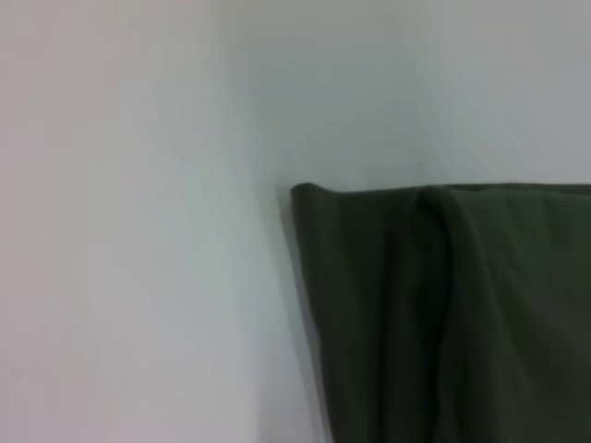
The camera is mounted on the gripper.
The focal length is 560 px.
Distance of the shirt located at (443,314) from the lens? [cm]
24.3cm.
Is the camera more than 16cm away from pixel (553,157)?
Yep.
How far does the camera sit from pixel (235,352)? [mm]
208mm.
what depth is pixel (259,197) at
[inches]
9.3in.
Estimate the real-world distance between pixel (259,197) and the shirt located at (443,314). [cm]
9.3cm.
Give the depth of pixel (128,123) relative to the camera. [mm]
221mm.
